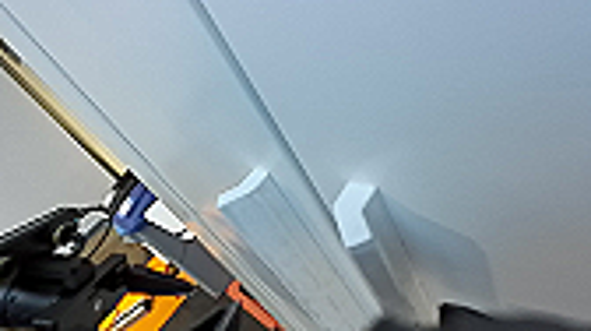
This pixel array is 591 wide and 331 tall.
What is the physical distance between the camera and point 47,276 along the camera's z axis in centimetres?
24.9

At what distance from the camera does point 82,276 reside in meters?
0.262

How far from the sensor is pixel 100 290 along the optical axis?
0.277 meters

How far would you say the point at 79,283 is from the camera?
0.258 m

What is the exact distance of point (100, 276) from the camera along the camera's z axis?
27.5cm
